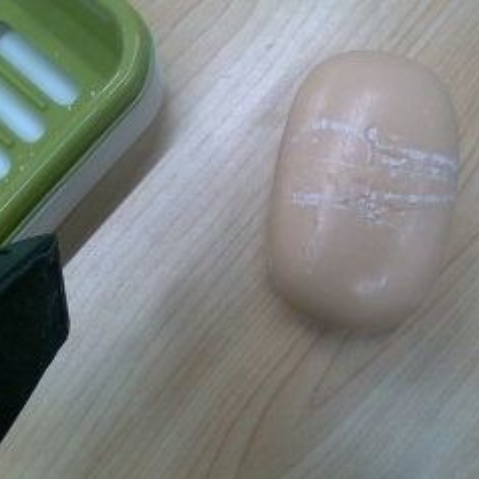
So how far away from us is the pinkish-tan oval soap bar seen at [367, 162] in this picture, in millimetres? 131 millimetres
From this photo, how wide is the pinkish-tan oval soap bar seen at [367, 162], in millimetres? 55 millimetres
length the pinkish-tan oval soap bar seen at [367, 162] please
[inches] 3.5 inches
